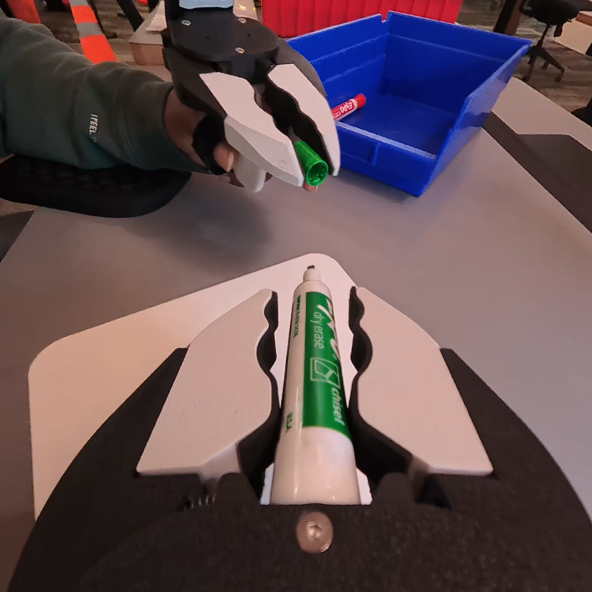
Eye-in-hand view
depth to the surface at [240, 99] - 198 millimeters
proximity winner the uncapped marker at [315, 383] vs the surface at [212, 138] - the uncapped marker at [315, 383]
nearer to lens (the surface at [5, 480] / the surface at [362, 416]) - the surface at [362, 416]
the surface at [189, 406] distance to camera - 76 millimeters
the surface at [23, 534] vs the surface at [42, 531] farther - the surface at [23, 534]
